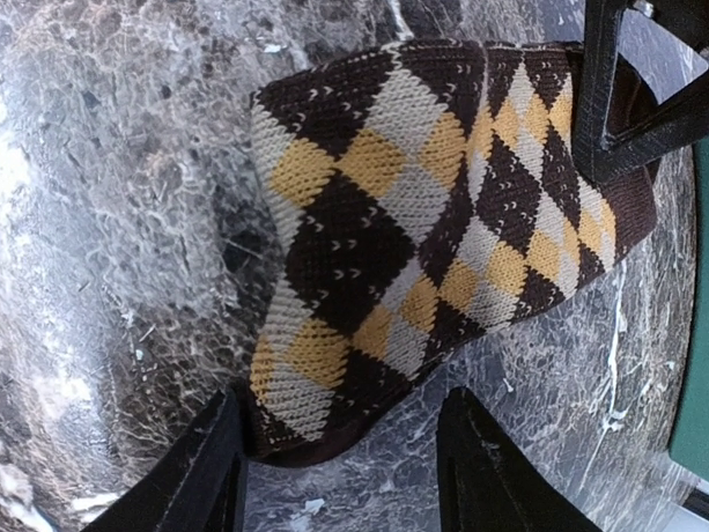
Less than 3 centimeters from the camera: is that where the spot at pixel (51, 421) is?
no
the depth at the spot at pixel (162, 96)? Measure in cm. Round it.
Roughly 7 centimeters from the viewpoint.
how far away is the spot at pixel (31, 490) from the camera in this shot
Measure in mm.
69 millimeters, roughly.
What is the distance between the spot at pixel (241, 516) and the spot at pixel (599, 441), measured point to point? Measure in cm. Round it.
~20 centimeters
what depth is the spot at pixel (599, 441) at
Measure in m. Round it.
Roughly 0.18 meters from the viewpoint.
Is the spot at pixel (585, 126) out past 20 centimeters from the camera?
no
